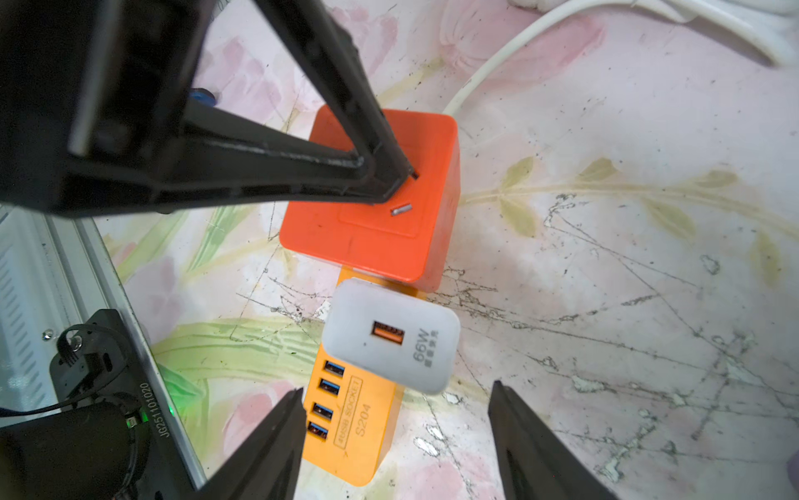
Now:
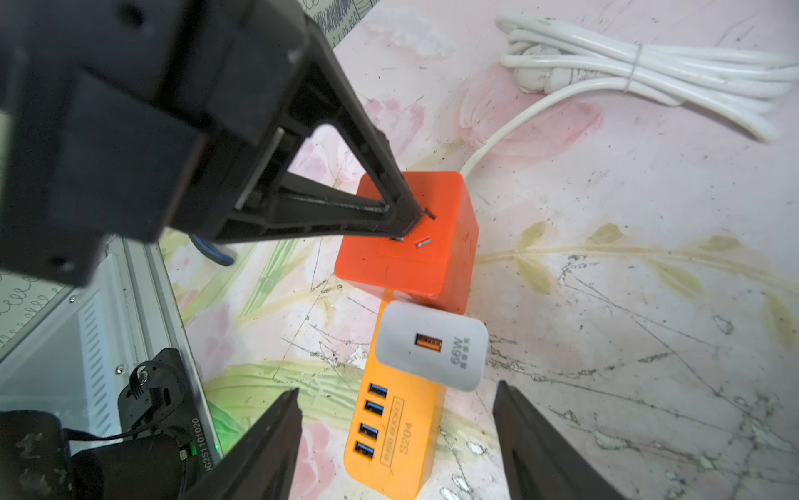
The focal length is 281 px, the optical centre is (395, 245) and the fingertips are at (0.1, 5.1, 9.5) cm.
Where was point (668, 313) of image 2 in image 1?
[656, 254]
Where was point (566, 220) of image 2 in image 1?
[556, 155]
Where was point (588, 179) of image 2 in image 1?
[583, 107]
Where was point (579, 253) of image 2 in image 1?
[568, 191]
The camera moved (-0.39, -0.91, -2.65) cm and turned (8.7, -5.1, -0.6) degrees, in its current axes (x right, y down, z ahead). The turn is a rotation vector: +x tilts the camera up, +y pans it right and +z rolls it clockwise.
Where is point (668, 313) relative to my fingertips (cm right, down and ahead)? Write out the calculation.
Same point in image 1: (656, 254)
Lens distortion: small
Without the rotation = (656, 254) rotated by (-8.7, 5.1, 0.6) degrees = (712, 303)
Shift in x = 712 - 668 = 44 px
Pixels from centre = 712 - 395 = 317 px
Depth = (focal length * move right - pixels from centre * move ahead) / shift = (281 * (-0.39) - 317 * (-2.65)) / 44 = (-109.59 - (-840.05)) / 44 = 730.46 / 44 = 16.6 cm
Right of the camera ≈ 16.2 cm
Down from the camera ≈ 3.8 cm
Offset = (right, down, depth) - fingertips = (16.2, 3.8, 16.6) - (0.1, 5.1, 9.5) = (16.1, -1.3, 7.1) cm
Between the fingers? no
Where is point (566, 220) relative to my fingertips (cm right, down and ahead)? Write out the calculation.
Same point in image 1: (556, 155)
Lens distortion: small, but non-square pixels can throw off triangulation
Estimated depth ≈ 20.3 cm
Right of the camera = (x - centre x) * depth / focal length = (566 - 395) * 20.3 / 281 = 12.4 cm
Down from the camera = (y - centre y) * depth / focal length = (220 - 245) * 20.3 / 281 = -1.8 cm
Offset = (right, down, depth) - fingertips = (12.4, -1.8, 20.3) - (0.1, 5.1, 9.5) = (12.3, -6.9, 10.8) cm
Between the fingers? no
